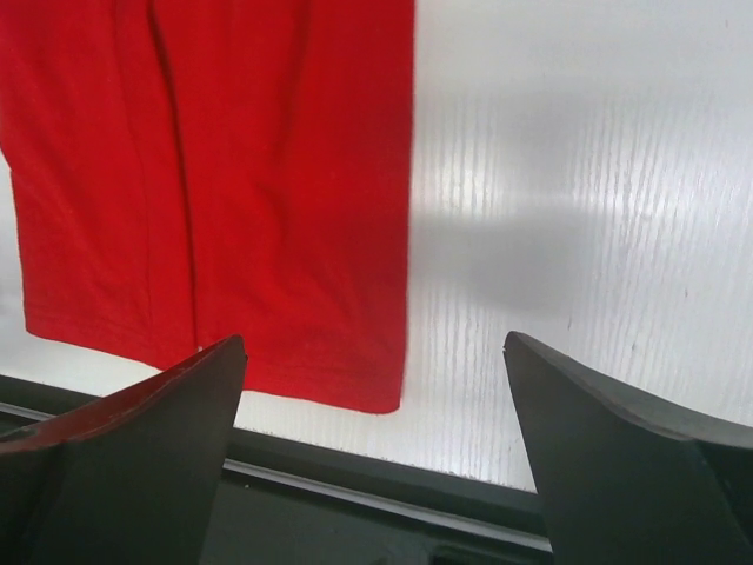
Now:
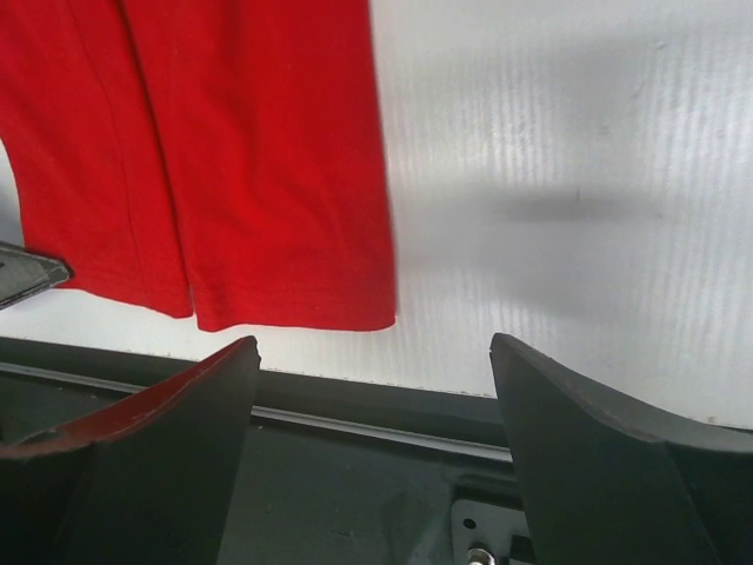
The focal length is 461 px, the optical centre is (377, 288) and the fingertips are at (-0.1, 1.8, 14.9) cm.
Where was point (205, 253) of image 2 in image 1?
[220, 321]
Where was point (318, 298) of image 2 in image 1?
[329, 378]
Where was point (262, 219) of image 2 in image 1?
[285, 301]
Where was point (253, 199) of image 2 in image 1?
[279, 282]
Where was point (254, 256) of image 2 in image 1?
[272, 331]
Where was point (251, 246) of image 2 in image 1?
[269, 323]
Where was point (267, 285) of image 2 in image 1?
[280, 359]
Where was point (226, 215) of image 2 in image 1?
[249, 292]
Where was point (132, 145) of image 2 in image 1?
[161, 213]
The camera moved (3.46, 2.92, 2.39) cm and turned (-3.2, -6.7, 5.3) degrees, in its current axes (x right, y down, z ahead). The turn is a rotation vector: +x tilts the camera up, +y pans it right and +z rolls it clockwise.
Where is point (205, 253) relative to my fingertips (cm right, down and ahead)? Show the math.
Match in image 1: (220, 321)
Lens distortion: small
With the camera's turn undone = (220, 321) rotated by (3.2, 6.7, -5.3) degrees = (281, 306)
Parallax in x = 281 - 205 = 76 px
Pixels from centre = 281 - 377 = -96 px
Depth = (focal length * move right - pixels from centre * move ahead) / parallax = (461 * 3.46 - (-96) * 2.39) / 76 = (1595.06 - (-229.44)) / 76 = 1824.5 / 76 = 24.0 cm
Right of the camera = (x - centre x) * depth / focal length = (205 - 377) * 24.0 / 461 = -9.0 cm
Down from the camera = (y - centre y) * depth / focal length = (253 - 288) * 24.0 / 461 = -1.8 cm
Offset = (right, down, depth) - fingertips = (-9.0, -1.8, 24.0) - (-0.1, 1.8, 14.9) = (-8.9, -3.6, 9.1) cm
Between the fingers? no
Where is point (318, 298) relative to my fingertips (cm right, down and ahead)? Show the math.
Match in image 1: (329, 378)
Lens distortion: small
With the camera's turn undone = (329, 378) rotated by (3.2, 6.7, -5.3) degrees = (390, 353)
Parallax in x = 390 - 318 = 72 px
Pixels from centre = 390 - 377 = 13 px
Depth = (focal length * move right - pixels from centre * move ahead) / parallax = (461 * 3.46 - 13 * 2.39) / 72 = (1595.06 - 31.07) / 72 = 1563.99 / 72 = 21.7 cm
Right of the camera = (x - centre x) * depth / focal length = (318 - 377) * 21.7 / 461 = -2.8 cm
Down from the camera = (y - centre y) * depth / focal length = (298 - 288) * 21.7 / 461 = 0.5 cm
Offset = (right, down, depth) - fingertips = (-2.8, 0.5, 21.7) - (-0.1, 1.8, 14.9) = (-2.7, -1.3, 6.8) cm
Between the fingers? no
